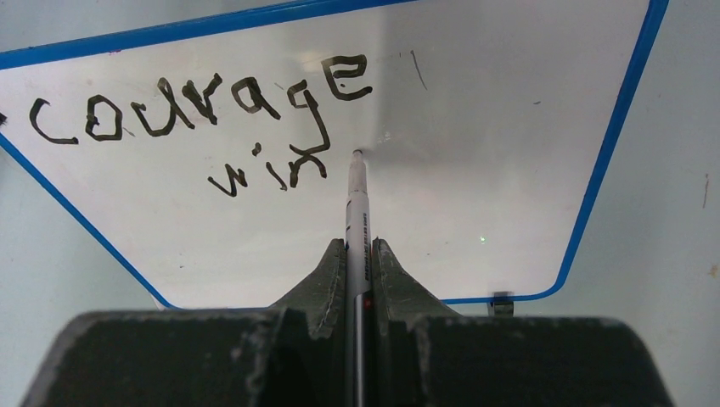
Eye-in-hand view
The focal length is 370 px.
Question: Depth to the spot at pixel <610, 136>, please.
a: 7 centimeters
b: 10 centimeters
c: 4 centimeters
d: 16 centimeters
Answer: d

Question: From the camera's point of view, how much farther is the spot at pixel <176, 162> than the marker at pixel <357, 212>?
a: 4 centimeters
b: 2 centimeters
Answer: a

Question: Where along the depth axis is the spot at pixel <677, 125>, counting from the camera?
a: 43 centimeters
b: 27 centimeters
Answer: b

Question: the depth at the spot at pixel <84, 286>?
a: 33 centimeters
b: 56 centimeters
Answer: a

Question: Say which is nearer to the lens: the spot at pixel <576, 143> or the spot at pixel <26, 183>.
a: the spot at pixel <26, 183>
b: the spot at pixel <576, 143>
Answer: b

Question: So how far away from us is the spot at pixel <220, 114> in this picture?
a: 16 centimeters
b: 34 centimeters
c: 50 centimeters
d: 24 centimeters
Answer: a

